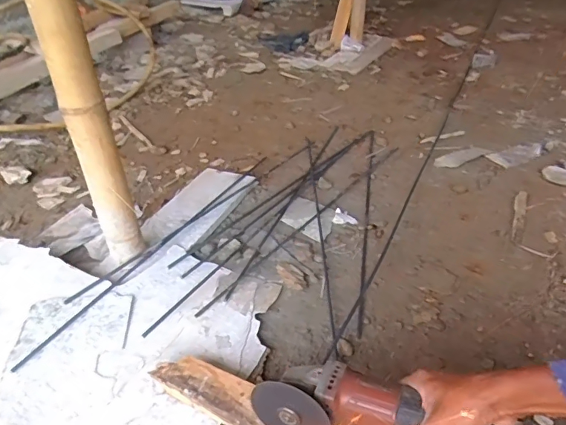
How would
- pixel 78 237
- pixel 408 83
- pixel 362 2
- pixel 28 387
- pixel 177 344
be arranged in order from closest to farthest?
pixel 28 387 < pixel 177 344 < pixel 78 237 < pixel 408 83 < pixel 362 2

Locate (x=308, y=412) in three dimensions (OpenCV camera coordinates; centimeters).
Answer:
(2.9, 23.2, 53.1)

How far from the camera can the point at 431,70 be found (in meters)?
1.747

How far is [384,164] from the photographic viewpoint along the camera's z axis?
48.57 inches

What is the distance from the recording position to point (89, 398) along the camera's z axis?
0.668 metres

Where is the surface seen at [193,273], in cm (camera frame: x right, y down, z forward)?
(-17.5, 12.0, 89.7)

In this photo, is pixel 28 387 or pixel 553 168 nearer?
pixel 28 387

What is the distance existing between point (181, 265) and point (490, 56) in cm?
152.9

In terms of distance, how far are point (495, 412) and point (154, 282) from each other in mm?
613

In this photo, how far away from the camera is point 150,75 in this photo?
5.800 ft

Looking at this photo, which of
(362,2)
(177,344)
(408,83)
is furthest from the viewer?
(362,2)

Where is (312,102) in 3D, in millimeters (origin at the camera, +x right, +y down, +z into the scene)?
(102, -373, 1557)

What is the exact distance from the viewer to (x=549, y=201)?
3.517 feet

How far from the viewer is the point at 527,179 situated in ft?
3.748

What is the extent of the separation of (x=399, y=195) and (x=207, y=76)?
3.307 feet

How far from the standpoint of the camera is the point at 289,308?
853 mm

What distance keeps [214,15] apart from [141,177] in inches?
60.52

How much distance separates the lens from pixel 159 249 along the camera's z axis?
3.104ft

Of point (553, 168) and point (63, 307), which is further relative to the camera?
point (553, 168)

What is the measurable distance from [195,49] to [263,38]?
0.317m

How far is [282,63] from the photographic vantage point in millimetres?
1844

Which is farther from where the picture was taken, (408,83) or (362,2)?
(362,2)

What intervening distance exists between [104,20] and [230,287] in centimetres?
152.9
